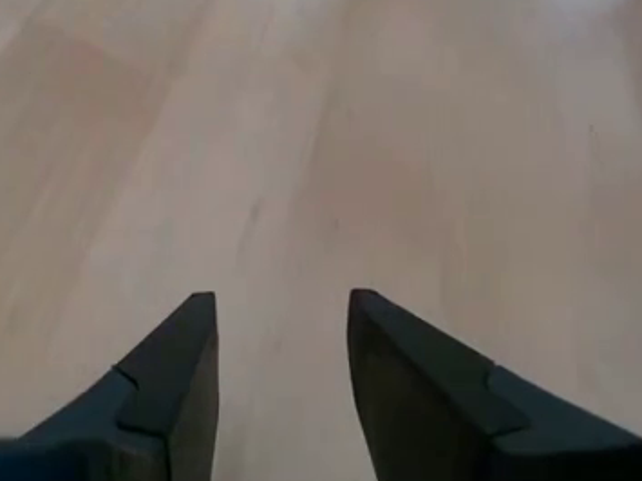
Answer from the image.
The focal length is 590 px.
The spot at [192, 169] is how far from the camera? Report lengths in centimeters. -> 16.1 centimeters from the camera.
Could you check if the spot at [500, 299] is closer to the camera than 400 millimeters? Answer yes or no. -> Yes
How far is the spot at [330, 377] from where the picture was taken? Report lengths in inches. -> About 5.8 inches.
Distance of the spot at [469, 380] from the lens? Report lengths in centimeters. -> It's about 7.6 centimeters away.
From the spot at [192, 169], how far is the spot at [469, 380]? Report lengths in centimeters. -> About 10.7 centimeters, straight-line.
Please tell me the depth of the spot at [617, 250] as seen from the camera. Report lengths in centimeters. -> I'd estimate 22.6 centimeters.
